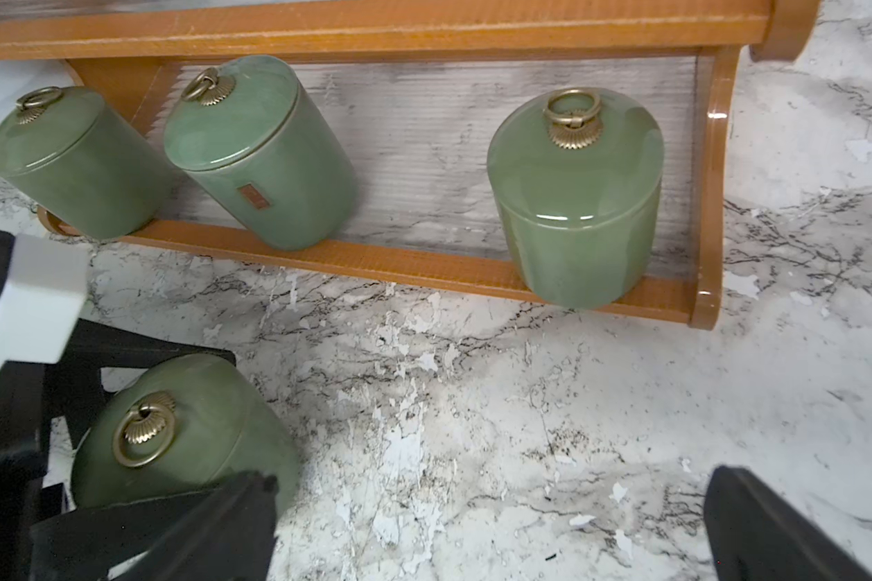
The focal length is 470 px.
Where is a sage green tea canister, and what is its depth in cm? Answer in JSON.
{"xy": [579, 146], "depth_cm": 18.9}
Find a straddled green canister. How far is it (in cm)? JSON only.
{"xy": [75, 158], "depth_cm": 29.1}
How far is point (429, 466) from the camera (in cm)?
25.5
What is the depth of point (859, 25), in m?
0.303
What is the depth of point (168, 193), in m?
0.358
